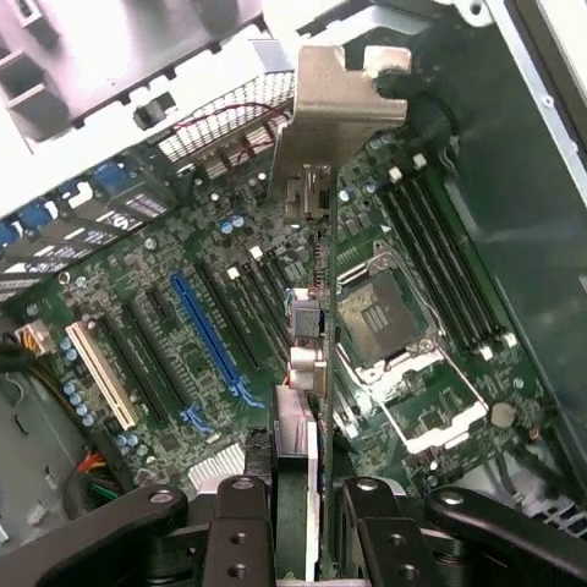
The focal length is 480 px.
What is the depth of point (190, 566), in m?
0.096
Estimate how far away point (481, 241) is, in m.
0.353
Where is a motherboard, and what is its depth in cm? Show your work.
Pixel: (171, 329)
Endpoints: (106, 432), (477, 260)
Size in pixels = sqrt((477 - 106)**2 + (432 - 260)**2) = 409 px
Physical size ~ 30.8 cm
Distance = focal length * physical size / size in pixels = 480 * 30.8 / 409 = 36.1 cm
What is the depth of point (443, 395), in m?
0.369
